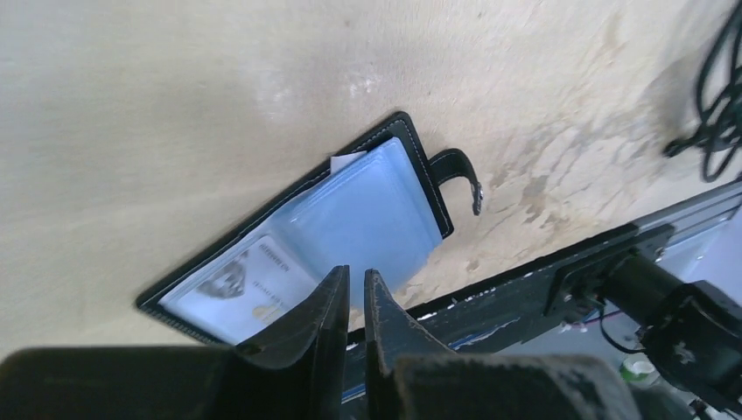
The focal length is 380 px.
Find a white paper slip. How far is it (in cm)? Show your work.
Position in the image: (258, 283)
Endpoints: (197, 325), (292, 258)
Span in pixels = sqrt((292 - 197)^2 + (325 - 258)^2) = 116 px
Actual span: about 6.0 cm
Depth = focal length * actual span / span in pixels = 380 * 6.0 / 116 = 19.7 cm
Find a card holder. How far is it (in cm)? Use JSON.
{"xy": [361, 216], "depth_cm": 20.1}
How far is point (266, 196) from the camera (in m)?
0.177
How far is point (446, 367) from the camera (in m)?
0.032
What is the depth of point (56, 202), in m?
0.137
